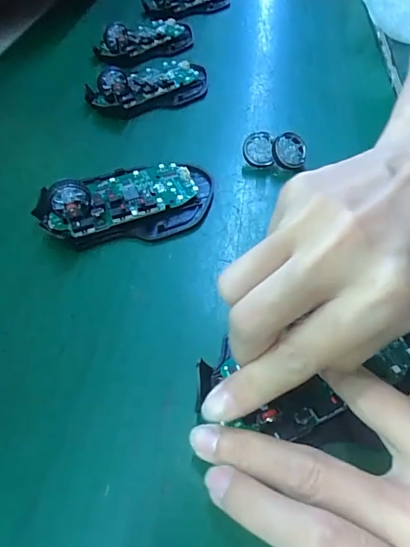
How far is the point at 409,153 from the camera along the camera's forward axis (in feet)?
0.53

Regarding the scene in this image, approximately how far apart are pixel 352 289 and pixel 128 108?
284 millimetres

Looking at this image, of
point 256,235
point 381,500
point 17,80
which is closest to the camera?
point 381,500

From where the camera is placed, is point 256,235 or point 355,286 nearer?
point 355,286

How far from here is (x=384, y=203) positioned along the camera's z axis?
0.469 ft

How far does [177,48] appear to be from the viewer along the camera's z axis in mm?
439

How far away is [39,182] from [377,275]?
449 mm

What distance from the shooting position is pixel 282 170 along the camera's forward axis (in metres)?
0.30

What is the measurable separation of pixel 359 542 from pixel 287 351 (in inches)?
2.30

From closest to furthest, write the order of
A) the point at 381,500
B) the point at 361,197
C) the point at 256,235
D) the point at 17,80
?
the point at 381,500
the point at 361,197
the point at 256,235
the point at 17,80

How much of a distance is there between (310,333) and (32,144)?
439 mm

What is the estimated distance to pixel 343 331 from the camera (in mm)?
139

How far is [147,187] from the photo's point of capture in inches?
11.16

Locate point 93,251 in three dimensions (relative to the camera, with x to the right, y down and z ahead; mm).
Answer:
(-70, -14, 262)

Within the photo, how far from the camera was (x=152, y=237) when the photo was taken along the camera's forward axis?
0.26 metres

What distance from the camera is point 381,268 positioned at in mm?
133

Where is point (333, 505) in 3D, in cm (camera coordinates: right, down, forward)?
(4.0, 7.2, 12.8)

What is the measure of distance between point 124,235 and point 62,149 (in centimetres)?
27.9

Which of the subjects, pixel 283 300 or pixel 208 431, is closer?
pixel 283 300

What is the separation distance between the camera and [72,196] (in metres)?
0.26

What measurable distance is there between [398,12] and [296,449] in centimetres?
43.5

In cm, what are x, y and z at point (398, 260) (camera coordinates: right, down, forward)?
(6.2, -0.4, 13.3)

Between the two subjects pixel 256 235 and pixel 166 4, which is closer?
pixel 256 235
